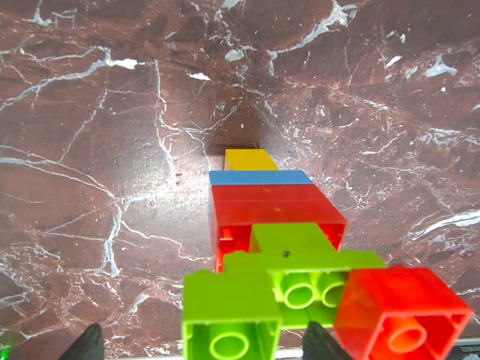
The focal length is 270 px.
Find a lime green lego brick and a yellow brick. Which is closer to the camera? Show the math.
Lime green lego brick: at (285, 236), depth ≈ 11.9 cm
Yellow brick: at (242, 160), depth ≈ 19.5 cm
Depths: 11.9 < 19.5
Closer to the camera: lime green lego brick
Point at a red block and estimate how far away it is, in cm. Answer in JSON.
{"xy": [401, 316], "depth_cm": 8.7}
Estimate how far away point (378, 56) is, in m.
0.196
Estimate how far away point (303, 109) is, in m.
0.208
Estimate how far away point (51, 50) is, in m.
0.179
